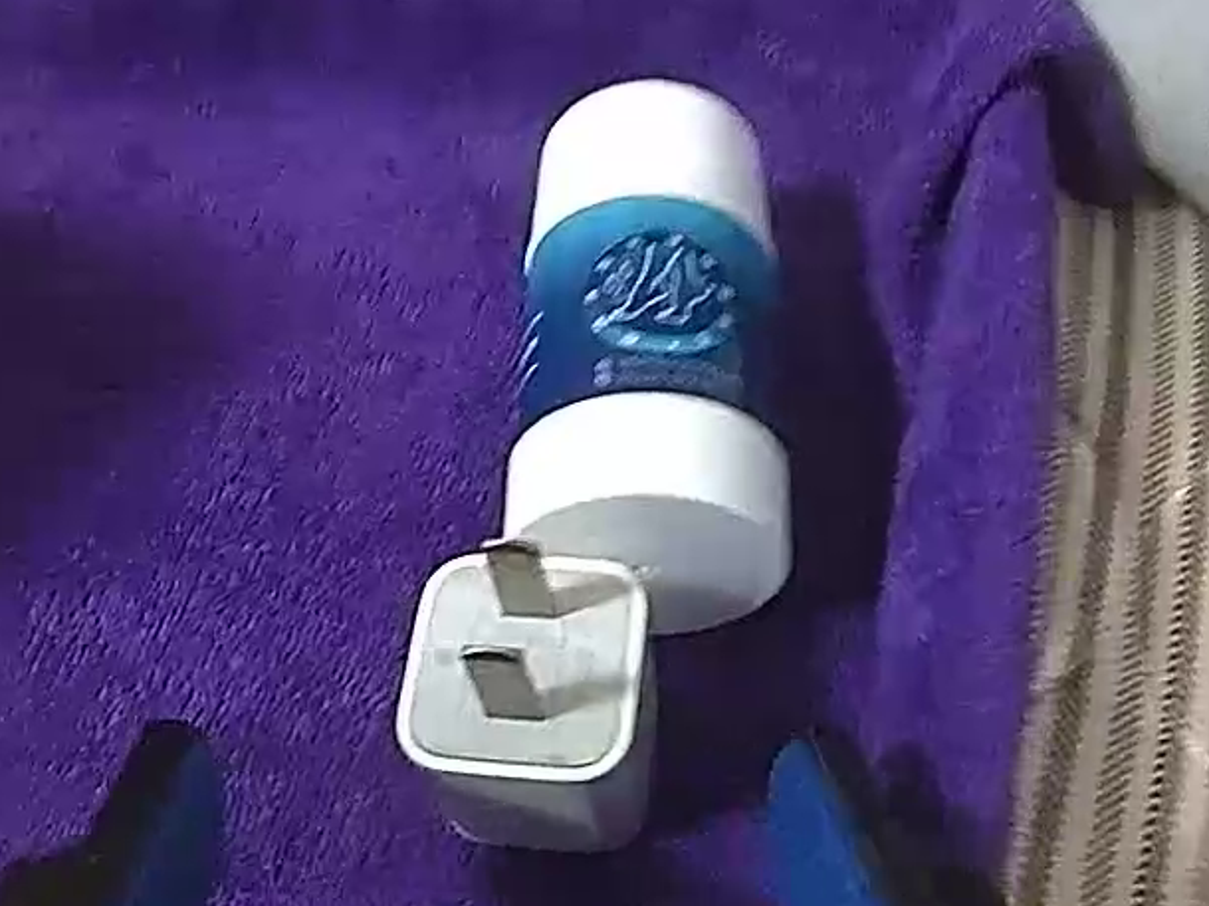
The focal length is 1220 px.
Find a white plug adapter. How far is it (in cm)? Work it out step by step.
Pixel: (524, 704)
Edge pixels: (404, 684), (653, 706)
Span in the image = √((653 - 404)² + (706 - 684)²) = 250 px
Real span ≈ 2.8 cm
Depth = focal length · real span / span in the image = 1220 · 2.8 / 250 = 13.7 cm
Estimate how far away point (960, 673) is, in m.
0.12
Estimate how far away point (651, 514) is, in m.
0.14
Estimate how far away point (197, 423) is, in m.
0.20
